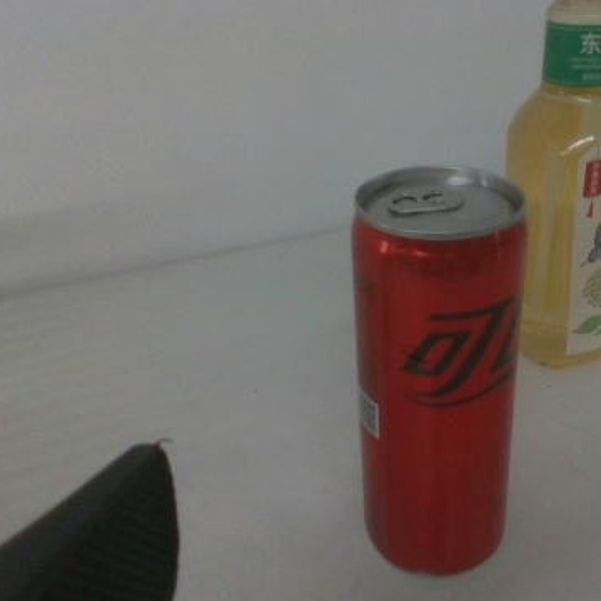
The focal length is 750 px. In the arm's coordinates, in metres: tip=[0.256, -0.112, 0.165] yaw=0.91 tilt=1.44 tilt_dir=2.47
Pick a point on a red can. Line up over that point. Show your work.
Red can: pixel (438, 226)
Spot straight below the gripper: below the image
Offset right in the image ≈ 0.014 m
Offset up in the image ≈ 0.115 m
Image right, in the arm's axes = (cos(yaw), sin(yaw)) = (cos(0.91), sin(0.91)) = (0.614, 0.790)
Image up, in the arm's axes = (-sin(yaw), cos(yaw)) = (-0.790, 0.614)
Move = offset right · image right + offset up · image up = 0.014 · (0.614, 0.790) + 0.115 · (-0.790, 0.614) = (-0.082, 0.082) m
New position = tip + move = (0.256, -0.112) + (-0.082, 0.082) = (0.174, -0.030) m
Length of the move = √((-0.082)² + 0.082²) = 0.116 m
Lined up already (within 0.02 m)? 0.116 ≥ 0.02, so no
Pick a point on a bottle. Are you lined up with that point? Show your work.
Bottle: pixel (583, 136)
Spot straight below the gripper: below the image
Offset right in the image ≈ 0.092 m
Offset up in the image ≈ 0.246 m
Image right, in the arm's axes = (cos(yaw), sin(yaw)) = (cos(0.91), sin(0.91)) = (0.614, 0.790)
Image up, in the arm's axes = (-sin(yaw), cos(yaw)) = (-0.790, 0.614)
Move = offset right · image right + offset up · image up = 0.092 · (0.614, 0.790) + 0.246 · (-0.790, 0.614) = (-0.138, 0.224) m
New position = tip + move = (0.256, -0.112) + (-0.138, 0.224) = (0.118, 0.112) m
Length of the move = √((-0.138)² + 0.224²) = 0.263 m
Lined up (within 0.02 m)? 0.263 ≥ 0.02, so no
